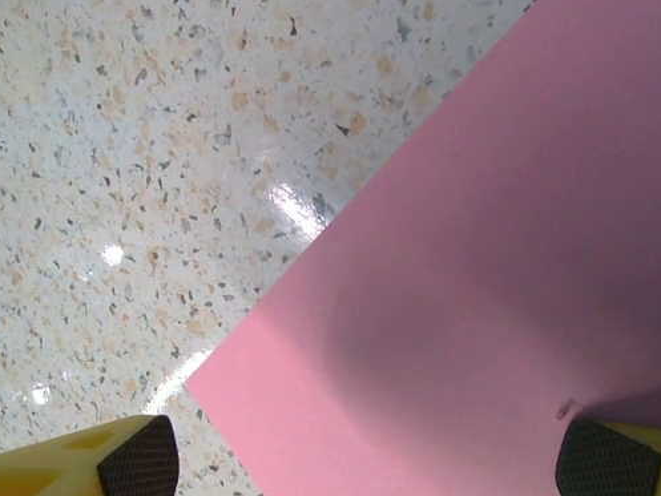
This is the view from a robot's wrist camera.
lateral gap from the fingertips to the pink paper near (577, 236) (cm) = 3.1 to the right
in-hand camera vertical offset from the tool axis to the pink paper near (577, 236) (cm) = 3.7 up
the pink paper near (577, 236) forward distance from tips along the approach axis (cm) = 0.7
